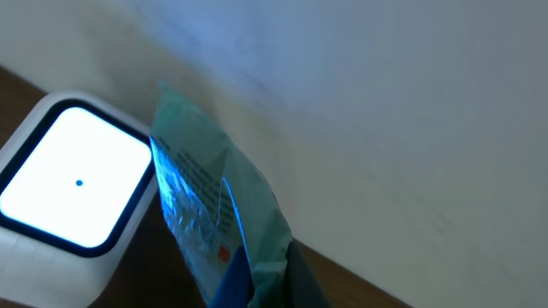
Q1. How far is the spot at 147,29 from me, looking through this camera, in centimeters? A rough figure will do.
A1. 20

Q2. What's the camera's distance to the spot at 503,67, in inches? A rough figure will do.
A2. 7

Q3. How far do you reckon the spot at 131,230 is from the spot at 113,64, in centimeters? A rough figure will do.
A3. 12

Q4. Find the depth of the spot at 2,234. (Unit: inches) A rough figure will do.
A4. 7

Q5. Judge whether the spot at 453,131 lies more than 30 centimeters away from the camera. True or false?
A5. False

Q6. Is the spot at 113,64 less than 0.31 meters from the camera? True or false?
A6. True

